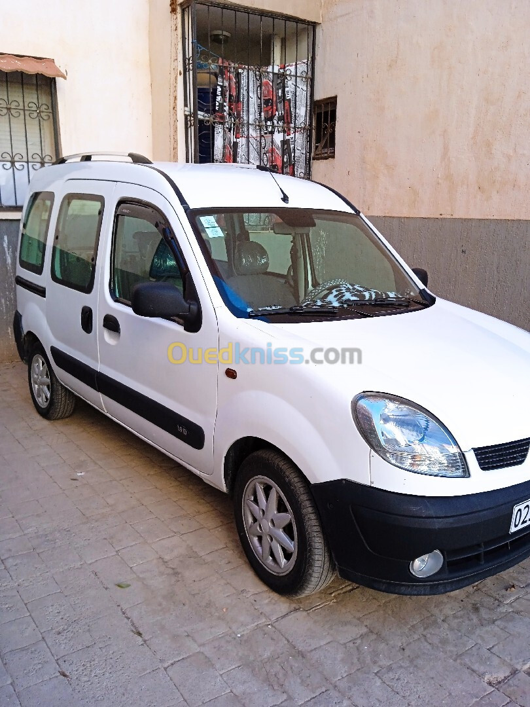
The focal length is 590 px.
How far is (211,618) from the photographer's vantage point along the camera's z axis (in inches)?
104

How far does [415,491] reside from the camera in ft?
7.19

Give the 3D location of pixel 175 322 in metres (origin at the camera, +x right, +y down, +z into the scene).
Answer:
(-0.47, -0.16, 3.06)

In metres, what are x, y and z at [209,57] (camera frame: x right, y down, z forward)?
(-0.66, -3.50, 6.98)

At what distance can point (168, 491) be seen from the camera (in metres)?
3.78

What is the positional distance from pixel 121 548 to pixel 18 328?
8.81ft

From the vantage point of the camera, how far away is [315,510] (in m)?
2.47

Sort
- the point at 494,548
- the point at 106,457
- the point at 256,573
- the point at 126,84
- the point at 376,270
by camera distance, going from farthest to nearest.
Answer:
the point at 126,84 > the point at 106,457 > the point at 376,270 > the point at 256,573 > the point at 494,548

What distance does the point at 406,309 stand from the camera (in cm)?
319

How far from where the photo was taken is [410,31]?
19.2 feet

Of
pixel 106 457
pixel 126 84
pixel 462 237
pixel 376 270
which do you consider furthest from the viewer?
pixel 126 84

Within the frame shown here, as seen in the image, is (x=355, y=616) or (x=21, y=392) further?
(x=21, y=392)

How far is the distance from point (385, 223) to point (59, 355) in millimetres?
3714

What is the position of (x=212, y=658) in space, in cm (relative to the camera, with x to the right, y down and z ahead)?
(-21, 124, 240)

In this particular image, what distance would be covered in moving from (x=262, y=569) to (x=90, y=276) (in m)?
2.15

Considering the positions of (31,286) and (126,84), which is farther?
(126,84)

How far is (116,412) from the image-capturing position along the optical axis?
12.4ft

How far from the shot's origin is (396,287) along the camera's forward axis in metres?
3.47

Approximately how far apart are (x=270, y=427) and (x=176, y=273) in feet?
3.39

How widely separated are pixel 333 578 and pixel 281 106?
6.08 metres

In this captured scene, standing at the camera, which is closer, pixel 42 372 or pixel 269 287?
pixel 269 287

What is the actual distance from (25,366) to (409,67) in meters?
5.19

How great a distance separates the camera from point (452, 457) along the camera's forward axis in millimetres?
2236
